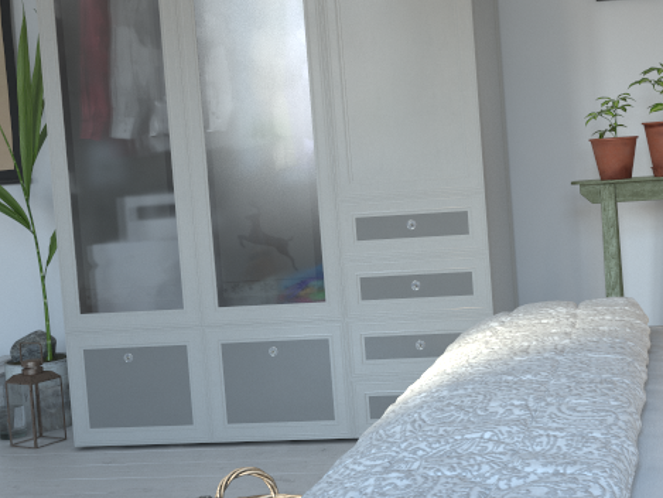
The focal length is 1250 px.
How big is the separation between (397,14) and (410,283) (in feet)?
2.76

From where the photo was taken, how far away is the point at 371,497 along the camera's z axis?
1314 mm

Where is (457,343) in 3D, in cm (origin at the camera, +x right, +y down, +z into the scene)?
(23, 18, 234)

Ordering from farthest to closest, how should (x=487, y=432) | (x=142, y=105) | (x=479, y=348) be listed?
(x=142, y=105), (x=479, y=348), (x=487, y=432)

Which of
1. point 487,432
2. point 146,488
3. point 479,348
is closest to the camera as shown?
point 487,432

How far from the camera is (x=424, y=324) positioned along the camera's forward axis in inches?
155

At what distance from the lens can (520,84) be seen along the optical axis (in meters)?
4.53

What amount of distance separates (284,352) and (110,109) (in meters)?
3.26

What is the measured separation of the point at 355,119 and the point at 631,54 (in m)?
1.14

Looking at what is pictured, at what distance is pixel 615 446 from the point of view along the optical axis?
1409 mm

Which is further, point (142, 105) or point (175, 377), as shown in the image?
point (142, 105)

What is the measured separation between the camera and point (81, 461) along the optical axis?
13.6 feet

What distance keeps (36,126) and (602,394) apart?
343cm

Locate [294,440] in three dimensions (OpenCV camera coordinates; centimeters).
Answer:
(-12, 62, 415)

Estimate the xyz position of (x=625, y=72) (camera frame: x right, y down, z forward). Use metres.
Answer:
(1.06, -0.63, 4.42)

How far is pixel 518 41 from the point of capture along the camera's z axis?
4.51 metres

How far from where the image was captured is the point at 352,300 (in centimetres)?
400

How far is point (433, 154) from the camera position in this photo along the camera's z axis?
389 cm

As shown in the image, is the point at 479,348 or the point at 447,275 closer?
the point at 479,348

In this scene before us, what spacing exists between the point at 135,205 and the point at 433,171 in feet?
10.9

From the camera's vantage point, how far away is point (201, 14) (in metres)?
6.76

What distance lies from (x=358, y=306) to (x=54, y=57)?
1.29m

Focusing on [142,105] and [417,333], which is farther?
[142,105]
